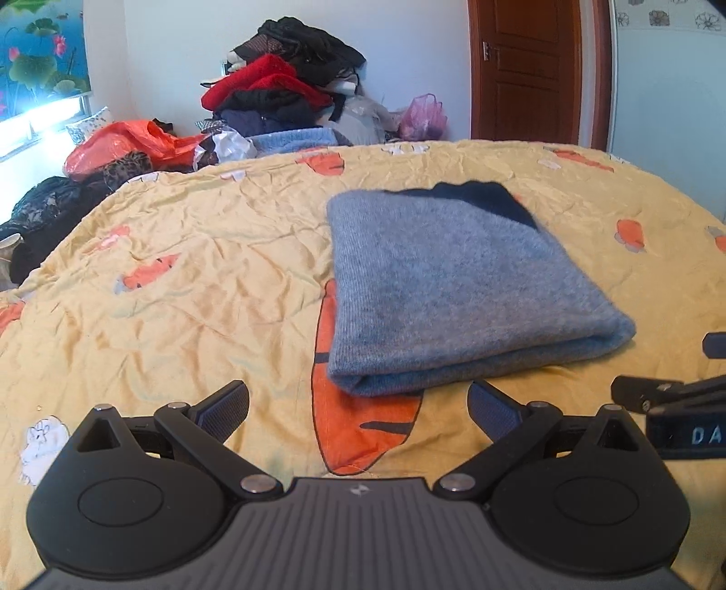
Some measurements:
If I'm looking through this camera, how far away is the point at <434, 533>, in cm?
~5 cm
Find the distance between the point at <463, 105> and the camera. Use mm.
~2064 mm
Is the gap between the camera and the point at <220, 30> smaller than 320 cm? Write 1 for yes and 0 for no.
1
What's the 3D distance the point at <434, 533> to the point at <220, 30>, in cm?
~283 cm
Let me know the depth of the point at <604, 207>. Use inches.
~16 in
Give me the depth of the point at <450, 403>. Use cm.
~18 cm
